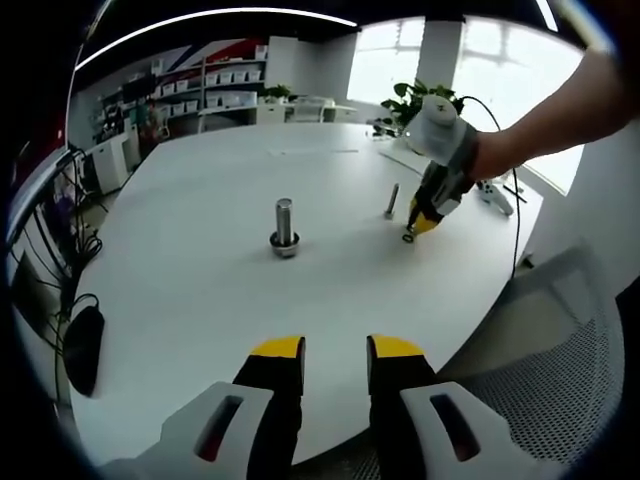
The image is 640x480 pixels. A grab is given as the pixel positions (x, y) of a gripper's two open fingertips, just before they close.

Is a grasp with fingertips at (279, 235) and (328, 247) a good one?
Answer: No

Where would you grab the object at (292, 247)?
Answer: [[267, 226], [301, 227]]

